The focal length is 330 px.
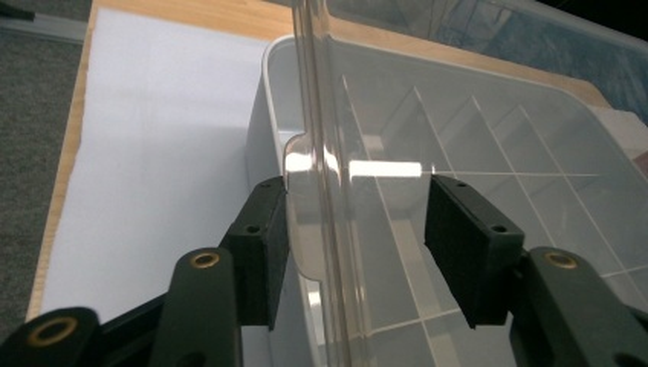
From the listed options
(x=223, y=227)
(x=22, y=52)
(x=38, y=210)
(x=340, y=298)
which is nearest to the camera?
(x=340, y=298)

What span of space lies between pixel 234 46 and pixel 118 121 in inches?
4.77

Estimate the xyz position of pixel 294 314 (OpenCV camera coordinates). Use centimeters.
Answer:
(-0.9, 4.1, 10.2)

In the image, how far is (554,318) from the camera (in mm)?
54

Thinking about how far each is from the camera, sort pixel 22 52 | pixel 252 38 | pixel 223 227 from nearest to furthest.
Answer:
pixel 223 227 < pixel 252 38 < pixel 22 52

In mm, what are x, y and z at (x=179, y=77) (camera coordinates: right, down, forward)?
(-105, -78, 242)

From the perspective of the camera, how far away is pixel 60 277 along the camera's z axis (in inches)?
6.08

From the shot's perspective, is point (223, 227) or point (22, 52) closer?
point (223, 227)

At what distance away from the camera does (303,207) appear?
0.101 metres

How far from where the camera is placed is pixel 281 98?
0.698 feet

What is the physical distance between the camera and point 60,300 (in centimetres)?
15.0

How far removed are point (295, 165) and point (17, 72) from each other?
1101 mm

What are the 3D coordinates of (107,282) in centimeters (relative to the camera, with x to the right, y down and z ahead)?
(-10.5, 4.9, 16.0)

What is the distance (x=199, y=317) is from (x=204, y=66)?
243 mm

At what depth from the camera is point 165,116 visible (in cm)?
22.0

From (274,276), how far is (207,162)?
153 millimetres

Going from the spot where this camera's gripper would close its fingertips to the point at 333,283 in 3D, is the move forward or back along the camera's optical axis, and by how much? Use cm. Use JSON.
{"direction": "back", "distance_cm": 2.3}

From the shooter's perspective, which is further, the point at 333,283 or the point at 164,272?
the point at 164,272

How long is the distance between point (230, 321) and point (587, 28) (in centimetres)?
29.6

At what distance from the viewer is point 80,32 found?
958 mm

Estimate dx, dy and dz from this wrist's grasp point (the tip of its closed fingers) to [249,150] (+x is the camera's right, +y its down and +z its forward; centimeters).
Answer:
(-5.6, -2.7, 9.3)

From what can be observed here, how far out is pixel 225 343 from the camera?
4.9 centimetres

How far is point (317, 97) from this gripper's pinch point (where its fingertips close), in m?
0.040

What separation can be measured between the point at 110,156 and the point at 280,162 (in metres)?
0.125

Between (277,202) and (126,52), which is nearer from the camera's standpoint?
(277,202)

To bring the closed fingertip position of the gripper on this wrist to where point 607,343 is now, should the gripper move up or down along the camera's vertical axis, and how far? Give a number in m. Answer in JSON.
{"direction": "down", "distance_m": 0.016}

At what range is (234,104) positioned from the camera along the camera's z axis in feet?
0.813
